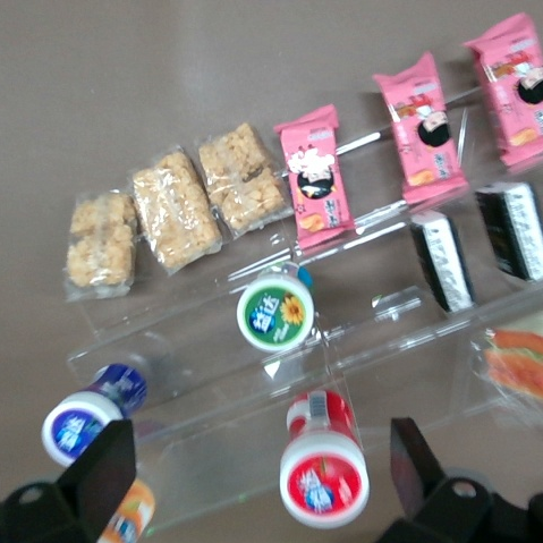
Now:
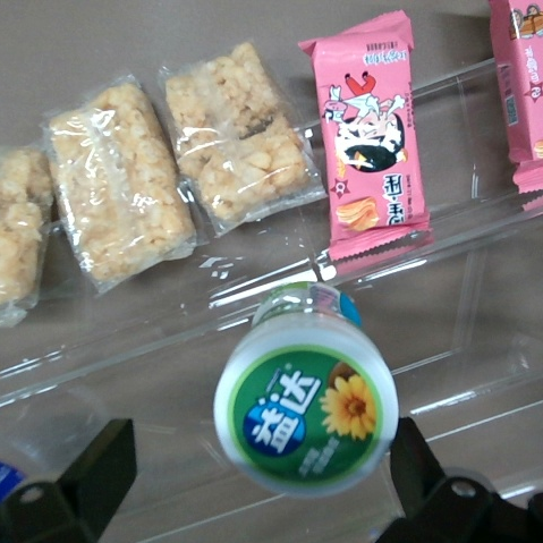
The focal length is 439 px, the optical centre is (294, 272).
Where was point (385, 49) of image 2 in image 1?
[320, 131]
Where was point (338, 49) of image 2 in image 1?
[294, 132]
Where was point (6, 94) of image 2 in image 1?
[104, 160]
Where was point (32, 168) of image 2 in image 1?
[124, 204]
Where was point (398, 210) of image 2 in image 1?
[334, 219]
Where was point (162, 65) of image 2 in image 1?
[196, 137]
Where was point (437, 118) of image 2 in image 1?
[364, 157]
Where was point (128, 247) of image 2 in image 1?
[184, 248]
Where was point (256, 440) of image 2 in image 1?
[255, 326]
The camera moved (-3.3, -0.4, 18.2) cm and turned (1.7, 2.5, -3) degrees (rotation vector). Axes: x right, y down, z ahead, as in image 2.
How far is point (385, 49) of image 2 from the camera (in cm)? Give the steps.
Match in image 1: (320, 131)
Lens distortion: small
Without the rotation = (320, 131) rotated by (-1.7, -2.5, 3) degrees = (308, 147)
Disparity in y = 147 - 49 = 98 px
Pixels from centre = 147 - 272 = -125 px
Depth = (focal length * move down - pixels from centre * move ahead) / disparity = (439 * (-0.4) - (-125) * 18.2) / 98 = (-175.6 - (-2275)) / 98 = 2099.4 / 98 = 21.4 cm
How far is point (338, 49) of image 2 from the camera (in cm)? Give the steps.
Match in image 1: (294, 132)
Lens distortion: small
Without the rotation = (294, 132) rotated by (-1.7, -2.5, 3) degrees = (282, 146)
Disparity in y = 146 - 49 = 97 px
Pixels from centre = 146 - 272 = -126 px
Depth = (focal length * move down - pixels from centre * move ahead) / disparity = (439 * (-0.4) - (-126) * 18.2) / 97 = (-175.6 - (-2293.2)) / 97 = 2117.6 / 97 = 21.8 cm
